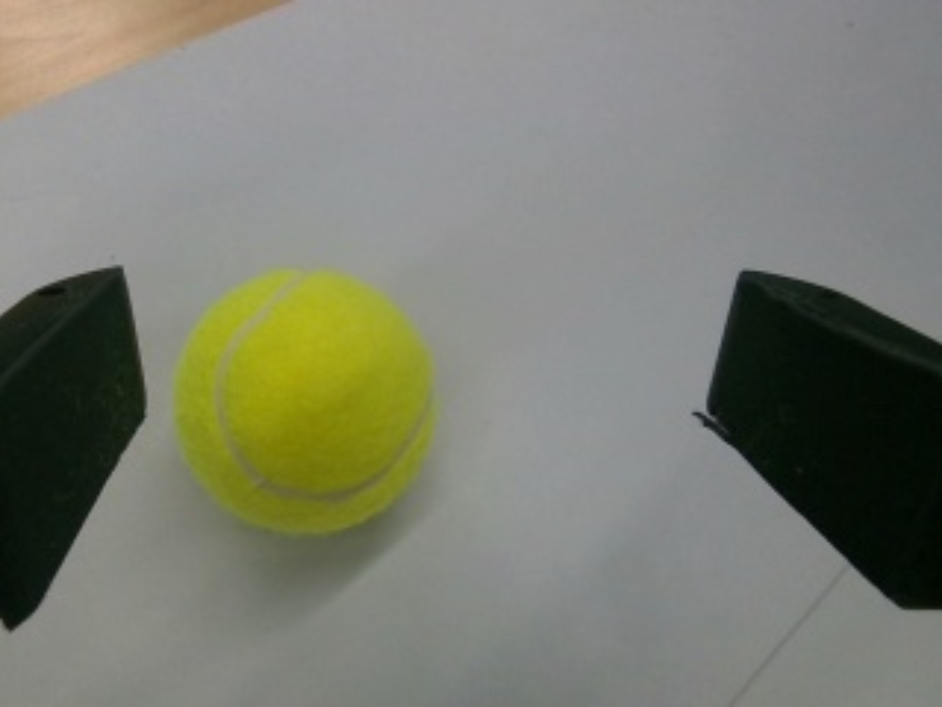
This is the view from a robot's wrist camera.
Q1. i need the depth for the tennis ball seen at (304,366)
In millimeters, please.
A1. approx. 136 mm

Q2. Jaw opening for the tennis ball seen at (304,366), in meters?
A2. approx. 0.061 m

